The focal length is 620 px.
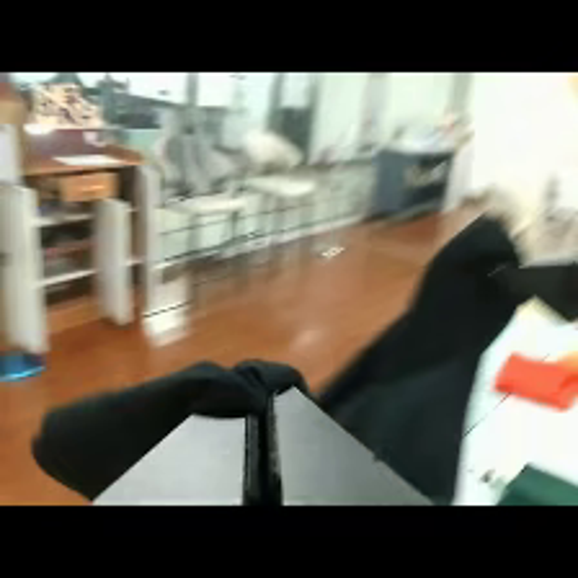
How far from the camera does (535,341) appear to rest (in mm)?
1844

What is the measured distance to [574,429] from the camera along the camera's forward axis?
4.630 ft

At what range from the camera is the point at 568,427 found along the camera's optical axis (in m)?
1.422

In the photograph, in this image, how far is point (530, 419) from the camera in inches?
56.41

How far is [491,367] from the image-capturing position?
165.8 centimetres

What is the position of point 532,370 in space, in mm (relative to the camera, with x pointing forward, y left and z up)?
(1621, -689, -187)

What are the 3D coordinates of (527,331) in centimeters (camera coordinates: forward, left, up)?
(191.6, -79.8, -10.1)

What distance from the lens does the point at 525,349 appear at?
178.3 centimetres

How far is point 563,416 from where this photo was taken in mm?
1462

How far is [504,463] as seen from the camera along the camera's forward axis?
125.6 cm

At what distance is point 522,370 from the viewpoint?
161.4cm
